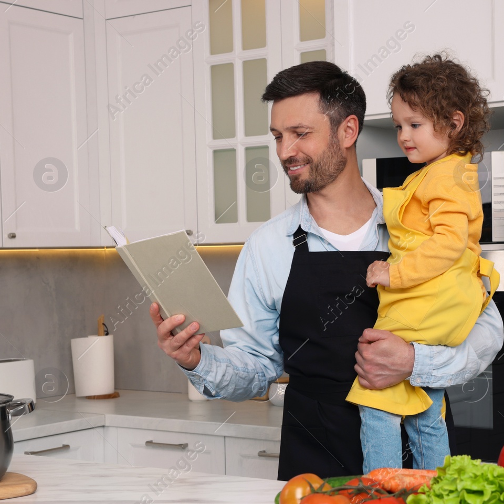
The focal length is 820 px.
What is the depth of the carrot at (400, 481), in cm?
110.5
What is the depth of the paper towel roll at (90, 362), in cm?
320.3
